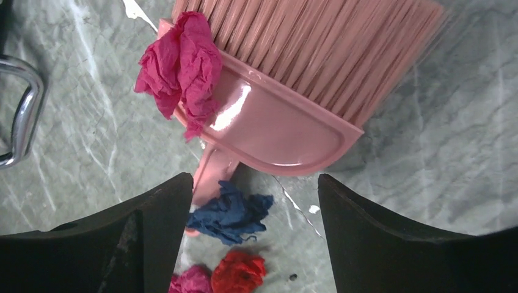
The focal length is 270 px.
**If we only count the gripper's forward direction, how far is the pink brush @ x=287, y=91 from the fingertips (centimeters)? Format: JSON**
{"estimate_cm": 2.8}

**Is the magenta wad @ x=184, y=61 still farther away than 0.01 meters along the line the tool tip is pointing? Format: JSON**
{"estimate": true}

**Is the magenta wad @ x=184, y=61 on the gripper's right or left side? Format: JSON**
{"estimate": "left"}

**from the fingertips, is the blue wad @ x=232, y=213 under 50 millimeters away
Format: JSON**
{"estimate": true}

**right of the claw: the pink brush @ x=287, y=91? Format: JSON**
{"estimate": true}

